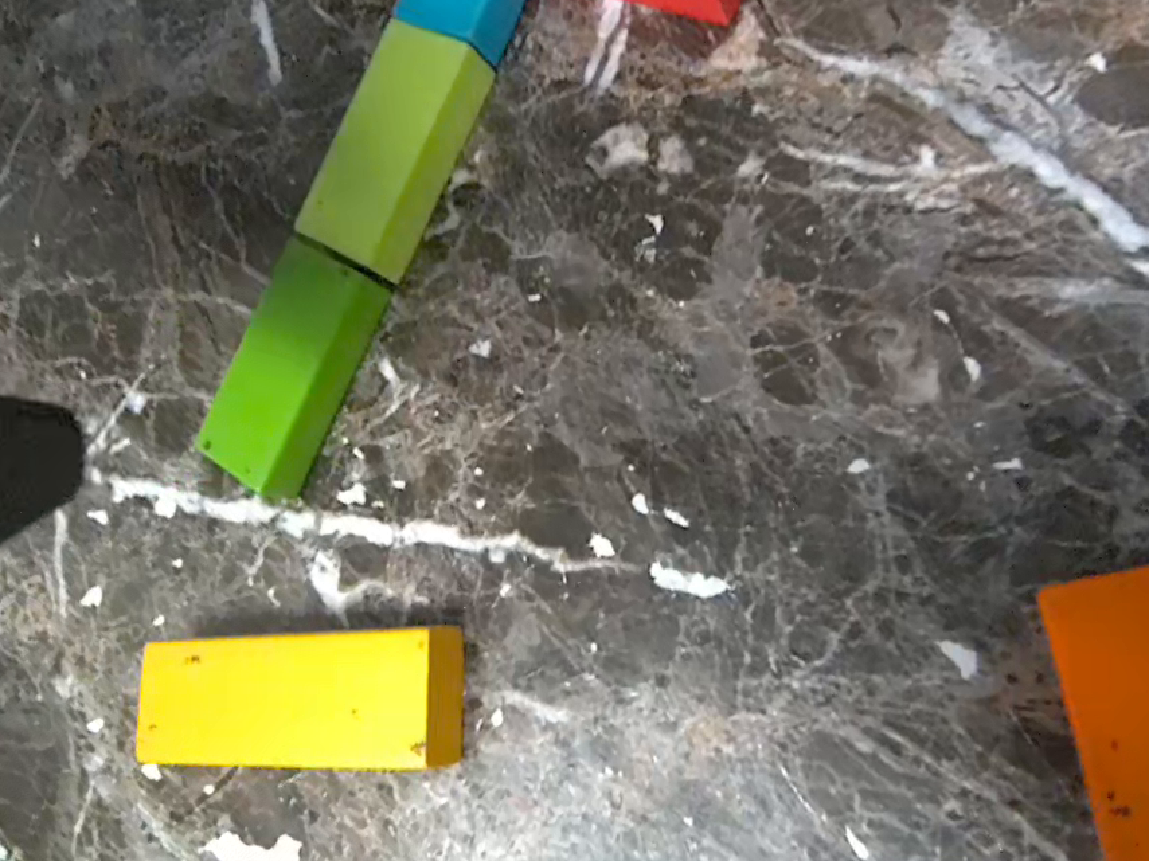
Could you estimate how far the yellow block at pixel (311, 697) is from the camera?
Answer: ~21.7 centimetres
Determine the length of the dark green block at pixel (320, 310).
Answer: ~5.9 centimetres
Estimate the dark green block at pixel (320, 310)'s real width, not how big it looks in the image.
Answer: ~3.3 centimetres
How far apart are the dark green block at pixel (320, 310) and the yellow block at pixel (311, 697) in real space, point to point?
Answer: ~9.2 centimetres
